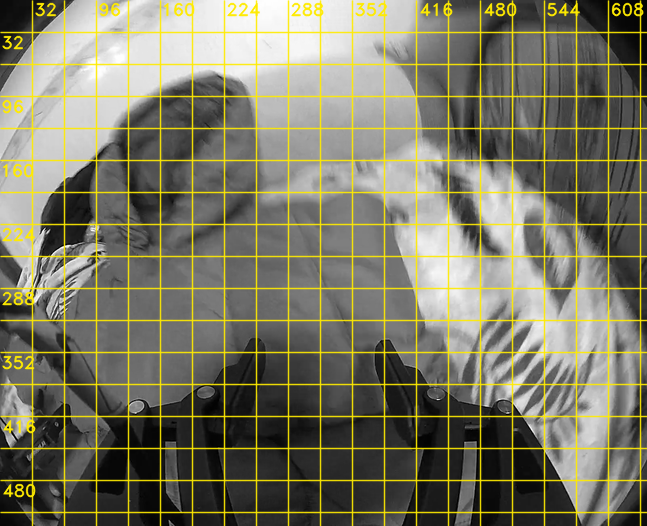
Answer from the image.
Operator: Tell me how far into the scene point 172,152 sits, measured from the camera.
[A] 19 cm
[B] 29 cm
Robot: [B] 29 cm
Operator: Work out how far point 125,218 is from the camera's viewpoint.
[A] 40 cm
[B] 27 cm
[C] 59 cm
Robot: [B] 27 cm
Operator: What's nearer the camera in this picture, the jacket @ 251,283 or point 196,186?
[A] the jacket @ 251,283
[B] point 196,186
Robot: [A] the jacket @ 251,283
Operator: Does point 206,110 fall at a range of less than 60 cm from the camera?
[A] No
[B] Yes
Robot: [B] Yes
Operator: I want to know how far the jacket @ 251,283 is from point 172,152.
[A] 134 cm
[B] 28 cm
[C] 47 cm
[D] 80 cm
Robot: [B] 28 cm
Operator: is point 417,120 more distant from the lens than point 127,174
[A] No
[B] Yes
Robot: [B] Yes
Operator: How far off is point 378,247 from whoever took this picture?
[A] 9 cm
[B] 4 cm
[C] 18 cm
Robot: [C] 18 cm
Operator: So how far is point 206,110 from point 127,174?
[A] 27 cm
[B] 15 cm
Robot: [B] 15 cm
